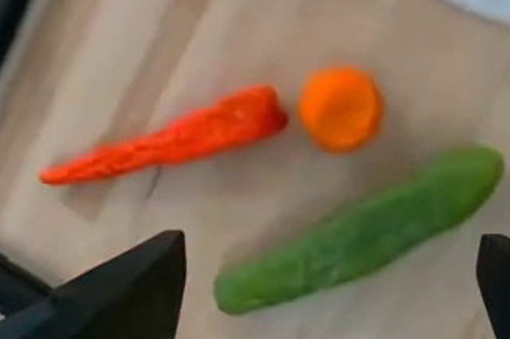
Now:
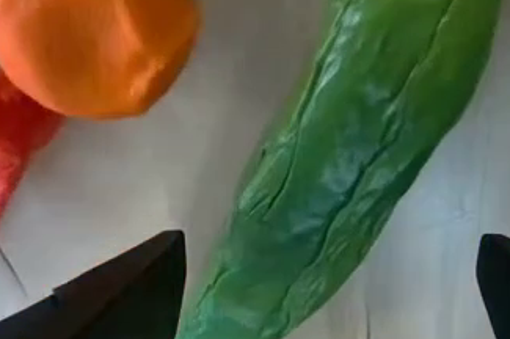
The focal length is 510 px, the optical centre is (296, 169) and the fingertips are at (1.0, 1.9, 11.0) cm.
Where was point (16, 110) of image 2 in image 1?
[274, 118]
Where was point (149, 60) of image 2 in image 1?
[361, 135]
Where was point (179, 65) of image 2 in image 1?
[363, 145]
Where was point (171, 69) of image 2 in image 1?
[358, 144]
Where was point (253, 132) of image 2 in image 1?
[347, 196]
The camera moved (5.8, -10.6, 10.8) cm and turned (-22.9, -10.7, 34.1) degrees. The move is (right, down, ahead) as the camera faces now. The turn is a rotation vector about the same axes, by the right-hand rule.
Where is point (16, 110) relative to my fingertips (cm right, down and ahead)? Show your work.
In image 1: (274, 118)
Lens distortion: small
With the camera's turn undone = (274, 118) rotated by (22.9, 10.7, -34.1) degrees = (275, -101)
Disparity in x = 275 − 16 = 259 px
Pixels from centre = 275 − 296 = -21 px
Depth = (focal length × move right − pixels from centre × move ahead) ÷ disparity = (510 × 5.8 − (-21) × 10.8) ÷ 259 = (2958 − (-226.8)) ÷ 259 = 3184.8 ÷ 259 = 12.3 cm
Right of the camera = (x − centre x) × depth ÷ focal length = (16 − 296) × 12.3 ÷ 510 = -6.8 cm
Down from the camera = (y − centre y) × depth ÷ focal length = (110 − 169) × 12.3 ÷ 510 = -1.4 cm
Offset = (right, down, depth) − fingertips = (-6.8, -1.4, 12.3) − (1.0, 1.9, 11.0) = (-7.8, -3.3, 1.3) cm
Between the fingers? no
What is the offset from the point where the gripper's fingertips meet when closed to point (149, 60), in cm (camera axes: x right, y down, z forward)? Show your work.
In image 1: (361, 135)
Lens distortion: small
With the camera's turn undone = (361, 135) rotated by (22.9, 10.7, -34.1) degrees = (369, -150)
Disparity in x = 369 − 149 = 220 px
Pixels from centre = 369 − 296 = 73 px
Depth = (focal length × move right − pixels from centre × move ahead) ÷ disparity = (510 × 5.8 − 73 × 10.8) ÷ 220 = (2958 − 788.4) ÷ 220 = 2169.6 ÷ 220 = 9.9 cm
Right of the camera = (x − centre x) × depth ÷ focal length = (149 − 296) × 9.9 ÷ 510 = -2.9 cm
Down from the camera = (y − centre y) × depth ÷ focal length = (60 − 169) × 9.9 ÷ 510 = -2.1 cm
Offset = (right, down, depth) − fingertips = (-2.9, -2.1, 9.9) − (1.0, 1.9, 11.0) = (-3.9, -4.0, -1.1) cm
Between the fingers? no
